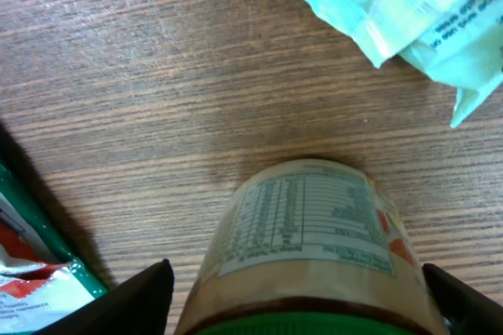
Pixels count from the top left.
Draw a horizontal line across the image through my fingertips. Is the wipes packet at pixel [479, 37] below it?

no

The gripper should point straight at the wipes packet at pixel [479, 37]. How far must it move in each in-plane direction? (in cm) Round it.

4cm right / 7cm up

